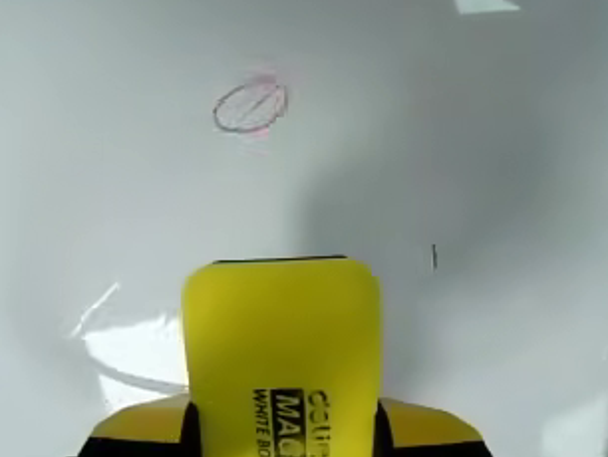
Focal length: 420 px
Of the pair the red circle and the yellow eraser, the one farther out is the red circle.
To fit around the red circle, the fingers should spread 3.4 cm.
